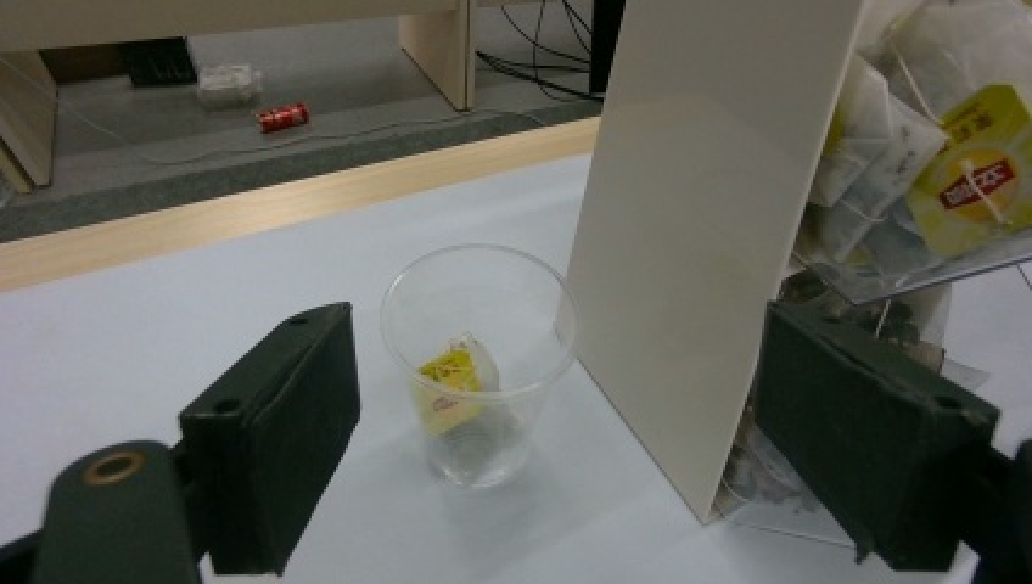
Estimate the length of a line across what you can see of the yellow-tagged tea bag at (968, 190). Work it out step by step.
Physical size: about 3.4 cm
Edges: (968, 98), (968, 249)
Size in pixels = 249 - 98 = 151 px
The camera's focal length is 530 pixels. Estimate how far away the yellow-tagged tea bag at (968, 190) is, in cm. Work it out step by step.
Depth = focal length * physical size / size in pixels = 530 * 3.4 / 151 = 11.9 cm
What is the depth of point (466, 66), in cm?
166.2
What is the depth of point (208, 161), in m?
1.473
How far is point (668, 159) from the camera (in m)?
0.182
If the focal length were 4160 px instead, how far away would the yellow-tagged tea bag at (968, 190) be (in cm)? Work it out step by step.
Depth = focal length * physical size / size in pixels = 4160 * 3.4 / 151 = 93.7 cm
